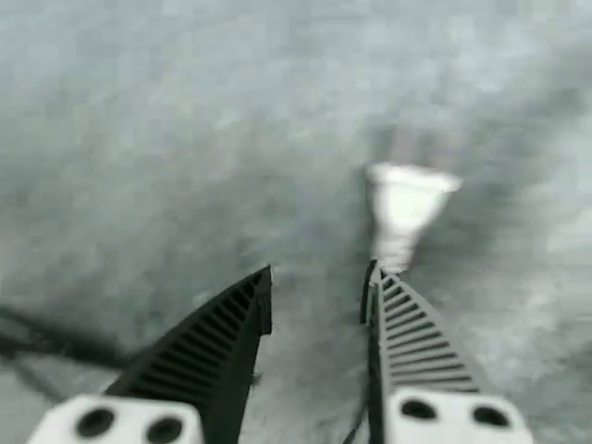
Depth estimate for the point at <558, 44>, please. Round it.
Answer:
About 0.13 m.
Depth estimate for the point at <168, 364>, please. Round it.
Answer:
About 0.09 m.
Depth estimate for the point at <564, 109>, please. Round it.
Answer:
About 0.13 m.
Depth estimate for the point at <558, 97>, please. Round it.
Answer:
About 0.13 m.
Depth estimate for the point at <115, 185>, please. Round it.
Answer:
About 0.15 m.
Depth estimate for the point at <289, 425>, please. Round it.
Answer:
About 0.19 m.
